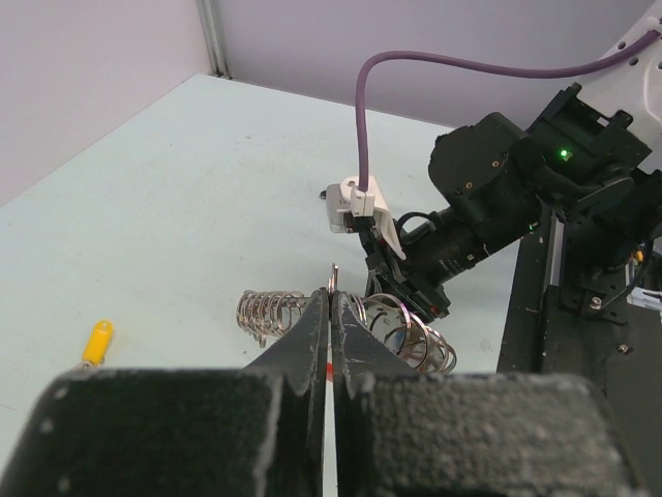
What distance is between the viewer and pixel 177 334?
0.440 m

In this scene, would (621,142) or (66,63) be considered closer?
(621,142)

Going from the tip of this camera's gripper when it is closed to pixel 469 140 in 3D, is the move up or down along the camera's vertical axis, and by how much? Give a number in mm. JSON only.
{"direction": "up", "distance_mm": 101}

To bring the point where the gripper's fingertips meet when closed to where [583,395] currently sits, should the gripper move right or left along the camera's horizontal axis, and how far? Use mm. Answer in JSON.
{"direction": "right", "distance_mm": 23}

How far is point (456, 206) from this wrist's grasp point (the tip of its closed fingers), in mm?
193

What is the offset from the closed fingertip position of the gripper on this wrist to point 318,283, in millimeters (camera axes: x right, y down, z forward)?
(-18, 20, 337)

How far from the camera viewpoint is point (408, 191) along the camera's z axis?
0.602m

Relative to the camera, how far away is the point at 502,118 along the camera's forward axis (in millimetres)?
293

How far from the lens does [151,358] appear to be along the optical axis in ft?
1.381

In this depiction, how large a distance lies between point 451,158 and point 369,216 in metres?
0.076

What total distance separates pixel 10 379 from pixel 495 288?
1.756 ft

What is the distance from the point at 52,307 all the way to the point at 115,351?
0.361 feet

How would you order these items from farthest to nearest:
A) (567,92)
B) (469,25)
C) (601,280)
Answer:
1. (469,25)
2. (601,280)
3. (567,92)

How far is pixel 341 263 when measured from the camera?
1.665 ft

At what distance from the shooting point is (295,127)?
0.719 m

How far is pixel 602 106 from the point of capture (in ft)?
0.951

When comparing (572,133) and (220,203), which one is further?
(220,203)

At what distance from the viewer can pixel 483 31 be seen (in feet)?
2.173

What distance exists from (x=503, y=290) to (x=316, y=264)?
9.01 inches

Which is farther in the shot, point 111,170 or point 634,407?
point 111,170

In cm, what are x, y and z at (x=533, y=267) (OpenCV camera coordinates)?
(25.3, 2.1, 51.2)

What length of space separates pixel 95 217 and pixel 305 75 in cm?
51.4

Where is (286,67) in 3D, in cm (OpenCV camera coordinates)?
(-10.4, -39.2, 85.9)

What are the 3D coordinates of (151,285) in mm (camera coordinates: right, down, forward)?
(-221, 41, 485)

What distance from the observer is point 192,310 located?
462 mm

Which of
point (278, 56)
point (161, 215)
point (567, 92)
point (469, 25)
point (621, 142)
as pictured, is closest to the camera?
point (621, 142)

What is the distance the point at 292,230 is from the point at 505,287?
0.280 m
